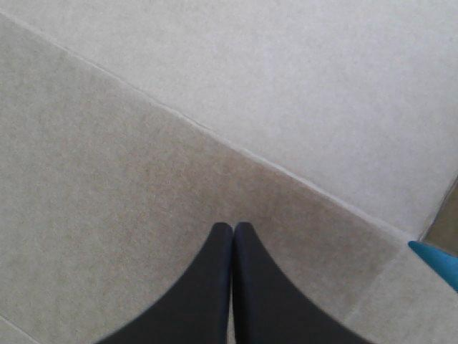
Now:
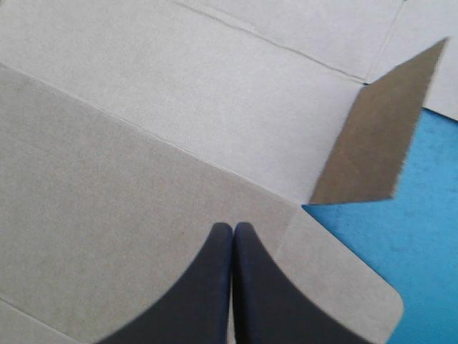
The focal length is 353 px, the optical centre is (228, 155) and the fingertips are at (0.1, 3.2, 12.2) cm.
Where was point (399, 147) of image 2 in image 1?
out of view
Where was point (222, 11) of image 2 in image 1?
out of view
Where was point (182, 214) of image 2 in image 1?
[194, 227]
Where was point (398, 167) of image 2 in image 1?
out of view
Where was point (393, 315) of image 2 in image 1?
out of view
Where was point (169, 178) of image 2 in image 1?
[173, 169]
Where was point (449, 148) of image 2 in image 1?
out of view
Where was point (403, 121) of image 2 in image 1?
out of view
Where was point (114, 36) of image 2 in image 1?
out of view
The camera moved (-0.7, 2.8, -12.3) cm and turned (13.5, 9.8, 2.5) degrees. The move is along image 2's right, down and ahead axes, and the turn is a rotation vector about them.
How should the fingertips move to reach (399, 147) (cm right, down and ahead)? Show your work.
Match in image 1: out of view, so can't triangulate
Depth by eye ~ 16.9 cm
Right of the camera = (x - centre x) * depth / focal length = (399 - 228) * 16.9 / 353 = 8.2 cm
Down from the camera = (y - centre y) * depth / focal length = (147 - 155) * 16.9 / 353 = -0.4 cm
Offset = (right, down, depth) - fingertips = (8.2, -0.4, 16.9) - (0.1, 3.2, 12.2) = (8.1, -3.6, 4.7) cm
Between the fingers? no
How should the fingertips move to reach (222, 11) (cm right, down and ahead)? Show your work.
Match in image 1: out of view, so can't triangulate
Depth by eye ~ 26.9 cm
Right of the camera = (x - centre x) * depth / focal length = (222 - 228) * 26.9 / 353 = -0.5 cm
Down from the camera = (y - centre y) * depth / focal length = (11 - 155) * 26.9 / 353 = -11.0 cm
Offset = (right, down, depth) - fingertips = (-0.5, -11.0, 26.9) - (0.1, 3.2, 12.2) = (-0.6, -14.2, 14.7) cm
Between the fingers? no
